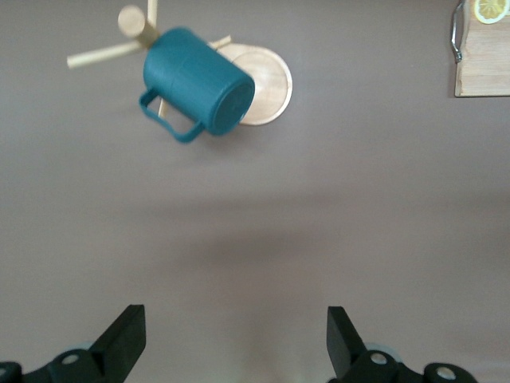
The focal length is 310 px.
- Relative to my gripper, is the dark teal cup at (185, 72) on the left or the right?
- left
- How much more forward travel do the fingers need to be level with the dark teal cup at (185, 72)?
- approximately 17.1 centimetres
